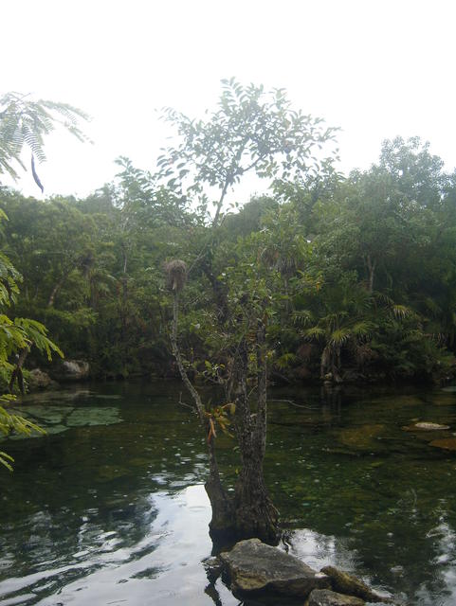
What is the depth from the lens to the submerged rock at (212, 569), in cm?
663.7
